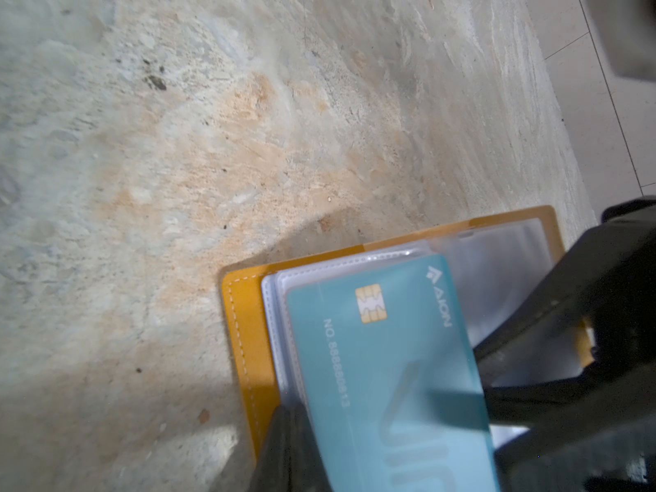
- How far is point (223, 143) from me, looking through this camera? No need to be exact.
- 11 cm
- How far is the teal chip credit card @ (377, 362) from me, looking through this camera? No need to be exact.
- 9 cm
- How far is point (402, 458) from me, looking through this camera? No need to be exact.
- 9 cm
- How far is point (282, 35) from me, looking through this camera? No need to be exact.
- 14 cm
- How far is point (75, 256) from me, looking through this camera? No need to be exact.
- 7 cm
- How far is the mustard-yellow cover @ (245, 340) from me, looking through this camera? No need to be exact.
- 9 cm
